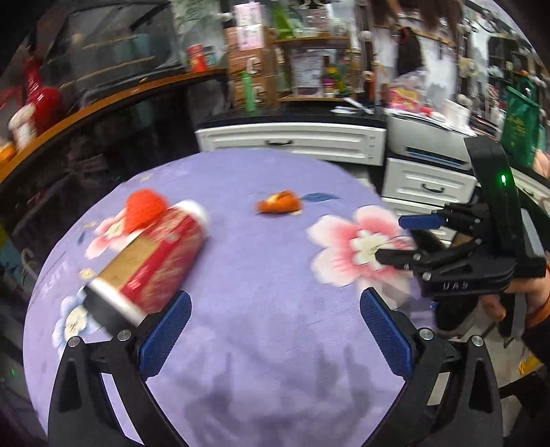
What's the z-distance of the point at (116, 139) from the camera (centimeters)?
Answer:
134.2 cm, roughly.
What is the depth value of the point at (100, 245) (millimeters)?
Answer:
That's 304 mm.
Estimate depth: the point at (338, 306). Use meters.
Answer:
The depth is 0.191 m.
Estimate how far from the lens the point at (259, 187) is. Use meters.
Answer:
Depth: 0.373 m.
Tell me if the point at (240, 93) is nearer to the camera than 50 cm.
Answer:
no
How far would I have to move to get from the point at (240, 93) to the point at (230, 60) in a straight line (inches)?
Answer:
About 7.7 in, straight-line.
